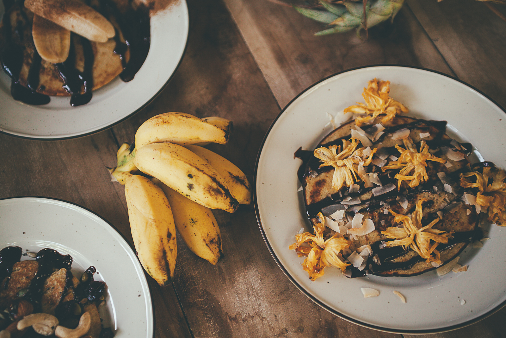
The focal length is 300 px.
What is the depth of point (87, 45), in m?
0.355
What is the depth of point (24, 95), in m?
0.342
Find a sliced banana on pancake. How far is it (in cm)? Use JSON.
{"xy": [50, 40], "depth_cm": 34.2}
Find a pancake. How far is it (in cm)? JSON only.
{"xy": [396, 197], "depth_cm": 30.9}
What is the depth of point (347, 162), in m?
0.303
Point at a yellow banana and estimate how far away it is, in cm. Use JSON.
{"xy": [151, 227], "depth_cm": 25.6}
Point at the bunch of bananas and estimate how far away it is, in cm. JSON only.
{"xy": [177, 188], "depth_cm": 26.1}
